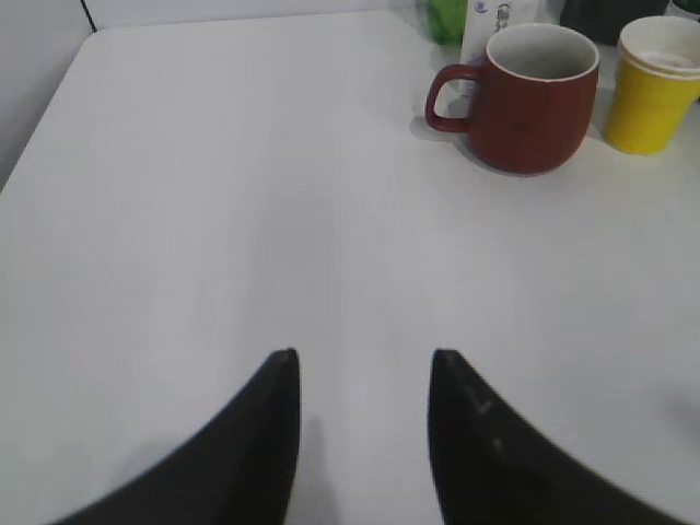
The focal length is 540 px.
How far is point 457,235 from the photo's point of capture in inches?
14.64

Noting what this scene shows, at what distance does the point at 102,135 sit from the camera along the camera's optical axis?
1.526 ft

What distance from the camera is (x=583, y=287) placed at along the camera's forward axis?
338 mm

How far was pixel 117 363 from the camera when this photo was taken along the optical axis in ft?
1.046

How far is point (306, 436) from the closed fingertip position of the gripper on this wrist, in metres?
0.179

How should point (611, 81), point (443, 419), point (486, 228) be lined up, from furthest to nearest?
point (611, 81), point (486, 228), point (443, 419)

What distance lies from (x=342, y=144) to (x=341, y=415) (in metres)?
0.231

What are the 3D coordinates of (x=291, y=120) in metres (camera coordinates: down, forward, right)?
(-0.108, 0.468, -0.051)

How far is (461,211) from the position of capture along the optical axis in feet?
1.267

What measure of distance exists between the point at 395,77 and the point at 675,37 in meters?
0.224

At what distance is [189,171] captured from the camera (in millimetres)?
430

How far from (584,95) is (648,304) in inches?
5.51

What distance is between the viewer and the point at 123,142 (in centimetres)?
45.6

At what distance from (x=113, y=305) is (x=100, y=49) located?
33.6cm

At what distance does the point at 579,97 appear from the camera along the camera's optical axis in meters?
0.355

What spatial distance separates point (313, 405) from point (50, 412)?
146 millimetres

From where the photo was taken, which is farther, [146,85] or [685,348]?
[146,85]

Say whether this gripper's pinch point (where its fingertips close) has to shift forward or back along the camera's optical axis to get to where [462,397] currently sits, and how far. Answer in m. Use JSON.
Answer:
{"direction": "back", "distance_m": 0.026}

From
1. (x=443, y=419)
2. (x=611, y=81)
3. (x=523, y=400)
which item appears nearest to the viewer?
(x=443, y=419)

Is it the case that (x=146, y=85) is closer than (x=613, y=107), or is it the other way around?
(x=613, y=107)

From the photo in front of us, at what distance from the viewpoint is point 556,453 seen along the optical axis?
0.257 ft

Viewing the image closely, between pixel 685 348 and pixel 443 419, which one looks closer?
pixel 443 419

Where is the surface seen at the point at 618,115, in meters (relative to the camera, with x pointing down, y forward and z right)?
(-0.096, 0.403, 0.199)

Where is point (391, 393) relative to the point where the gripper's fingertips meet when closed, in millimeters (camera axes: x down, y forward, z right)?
(47, 179, 20)

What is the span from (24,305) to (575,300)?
348 mm

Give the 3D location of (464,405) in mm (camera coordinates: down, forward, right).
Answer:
(27, 91, 19)

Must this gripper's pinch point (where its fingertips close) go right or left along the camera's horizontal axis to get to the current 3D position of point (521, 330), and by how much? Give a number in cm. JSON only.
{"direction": "right", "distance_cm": 9.9}
